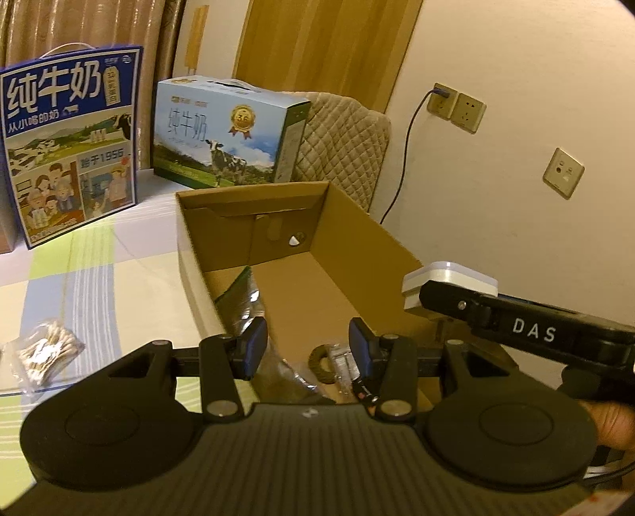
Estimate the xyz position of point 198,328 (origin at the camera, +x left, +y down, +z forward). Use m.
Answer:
(0.129, 0.090, 0.319)

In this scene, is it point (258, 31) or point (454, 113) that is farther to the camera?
point (454, 113)

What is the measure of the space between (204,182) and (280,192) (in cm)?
23.7

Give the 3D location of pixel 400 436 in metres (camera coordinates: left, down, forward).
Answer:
(-0.019, 0.038, 0.050)

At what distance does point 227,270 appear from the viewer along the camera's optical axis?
0.405 meters

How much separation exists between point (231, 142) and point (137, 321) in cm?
32.3

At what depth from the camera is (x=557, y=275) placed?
0.520 metres

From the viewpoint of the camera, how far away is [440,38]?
61.7 cm

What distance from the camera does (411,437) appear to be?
0.050 meters

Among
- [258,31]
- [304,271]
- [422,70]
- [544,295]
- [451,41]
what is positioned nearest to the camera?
[304,271]

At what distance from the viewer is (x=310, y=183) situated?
1.262 feet

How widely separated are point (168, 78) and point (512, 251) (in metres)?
1.452

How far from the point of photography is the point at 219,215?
1.120 ft

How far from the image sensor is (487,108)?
1.920ft

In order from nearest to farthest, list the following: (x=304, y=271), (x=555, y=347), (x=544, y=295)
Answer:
(x=555, y=347)
(x=304, y=271)
(x=544, y=295)

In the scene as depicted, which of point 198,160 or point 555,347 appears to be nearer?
point 555,347

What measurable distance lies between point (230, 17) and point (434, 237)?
2.645ft

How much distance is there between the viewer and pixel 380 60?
27.51 inches

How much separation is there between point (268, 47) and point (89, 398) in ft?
2.232

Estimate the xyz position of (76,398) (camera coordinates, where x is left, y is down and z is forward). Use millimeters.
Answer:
(58, 37, 50)

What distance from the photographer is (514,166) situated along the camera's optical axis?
1.868 feet

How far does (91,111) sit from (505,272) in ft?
2.999
